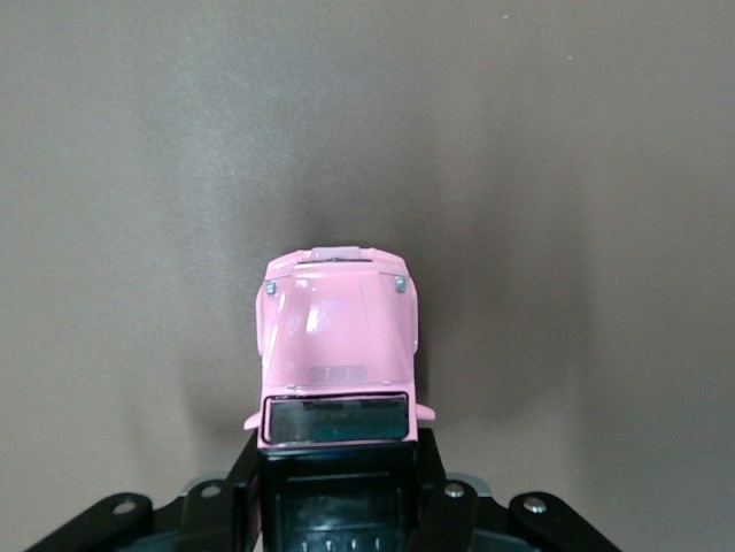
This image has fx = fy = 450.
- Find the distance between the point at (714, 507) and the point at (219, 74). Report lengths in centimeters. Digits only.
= 25.7
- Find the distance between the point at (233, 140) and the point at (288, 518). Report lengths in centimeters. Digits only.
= 12.1
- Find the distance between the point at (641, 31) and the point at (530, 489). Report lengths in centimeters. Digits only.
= 17.9
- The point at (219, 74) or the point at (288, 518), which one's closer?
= point at (288, 518)
